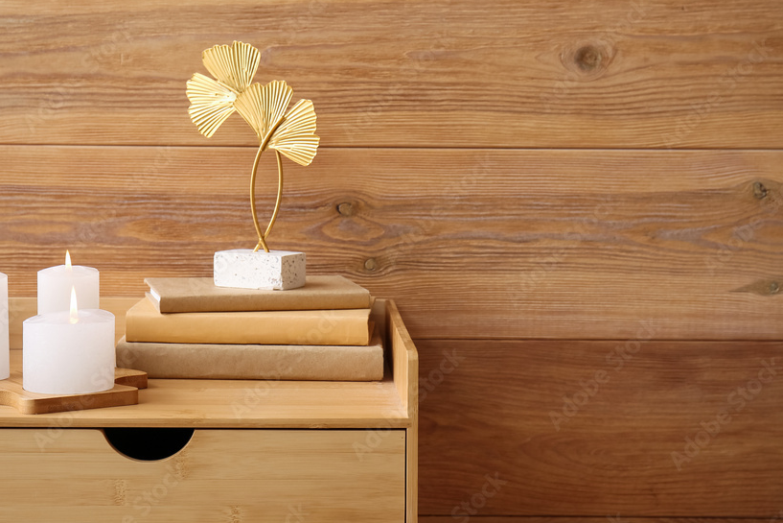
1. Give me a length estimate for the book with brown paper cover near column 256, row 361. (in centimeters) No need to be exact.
21
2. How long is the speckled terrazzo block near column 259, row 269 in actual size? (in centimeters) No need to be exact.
8
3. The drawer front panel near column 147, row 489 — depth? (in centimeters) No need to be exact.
83
